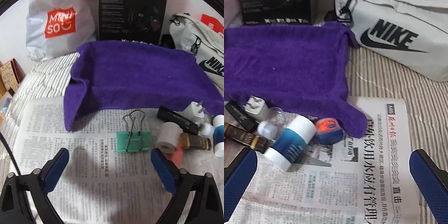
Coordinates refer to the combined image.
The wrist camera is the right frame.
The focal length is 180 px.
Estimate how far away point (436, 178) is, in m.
0.07
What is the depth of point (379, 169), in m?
0.23
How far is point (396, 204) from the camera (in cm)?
18.8
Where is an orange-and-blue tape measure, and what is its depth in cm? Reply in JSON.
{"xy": [328, 130], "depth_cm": 24.2}
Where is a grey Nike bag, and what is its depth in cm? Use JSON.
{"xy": [417, 22], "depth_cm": 28.3}
